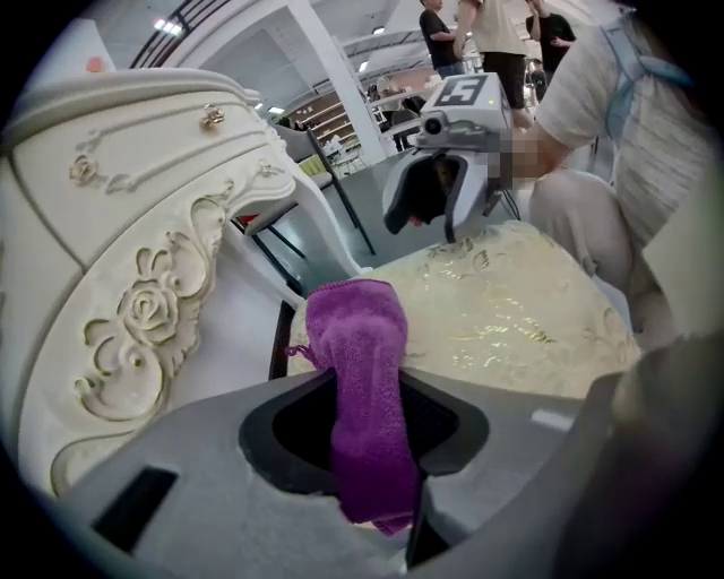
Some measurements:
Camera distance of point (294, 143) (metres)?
0.647 metres.
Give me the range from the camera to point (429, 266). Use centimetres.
Estimated at 17.2 centimetres.
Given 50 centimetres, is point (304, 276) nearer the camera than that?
No
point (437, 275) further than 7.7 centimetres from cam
Yes
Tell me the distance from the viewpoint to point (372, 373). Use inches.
That's 3.6 inches.
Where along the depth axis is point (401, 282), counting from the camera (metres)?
0.175 metres from the camera.
